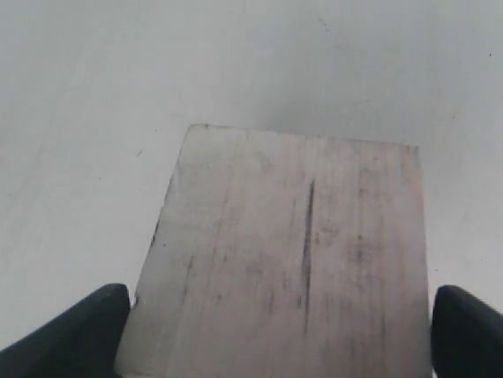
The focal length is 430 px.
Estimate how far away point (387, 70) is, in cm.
27.3
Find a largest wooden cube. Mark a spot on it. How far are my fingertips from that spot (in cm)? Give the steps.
Where the fingertips would meet: at (279, 310), depth ≈ 12.0 cm
Largest wooden cube: at (291, 256), depth ≈ 12.1 cm
Forward = object depth − fingertip depth = 12.1 − 12.0 = 0.1 cm
Right of the fingertips ≈ 0.3 cm
Down from the fingertips ≈ -1.5 cm
Distance = √(forward² + right² + down²) = √(0.1² + 0.3² + (-1.5)²) = 1.5 cm
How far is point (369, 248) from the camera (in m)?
0.122
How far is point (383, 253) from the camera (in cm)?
12.2
